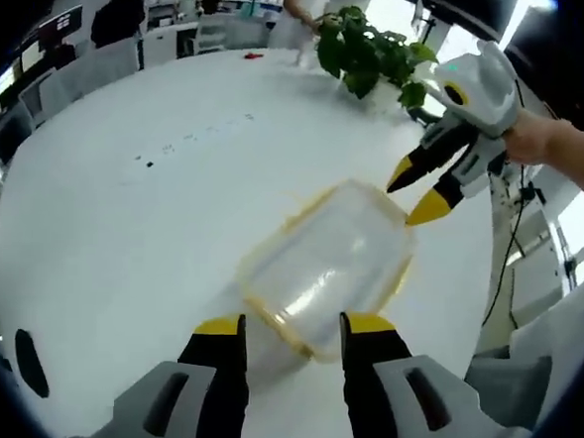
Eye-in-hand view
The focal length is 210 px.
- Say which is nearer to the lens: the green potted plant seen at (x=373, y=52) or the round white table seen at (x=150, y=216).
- The round white table is closer to the camera.
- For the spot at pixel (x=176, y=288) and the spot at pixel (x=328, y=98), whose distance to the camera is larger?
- The spot at pixel (x=328, y=98).
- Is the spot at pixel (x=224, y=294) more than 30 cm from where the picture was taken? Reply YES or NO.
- NO
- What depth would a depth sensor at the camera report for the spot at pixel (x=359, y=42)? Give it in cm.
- Around 35.4 cm.
